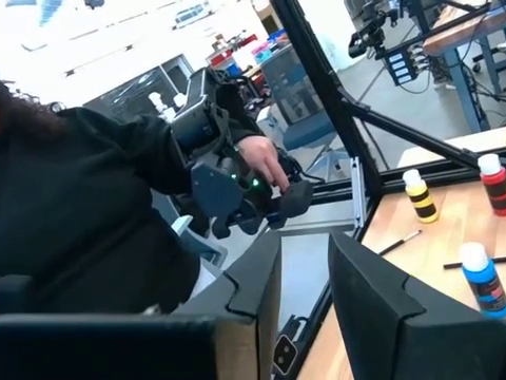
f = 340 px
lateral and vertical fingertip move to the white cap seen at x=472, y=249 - Right by 21.4 centimetres, down by 14.7 centimetres
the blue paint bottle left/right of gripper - Right
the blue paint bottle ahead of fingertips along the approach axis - 23.2 centimetres
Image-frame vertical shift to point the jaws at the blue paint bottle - Down
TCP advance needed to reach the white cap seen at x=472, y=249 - 24.3 centimetres
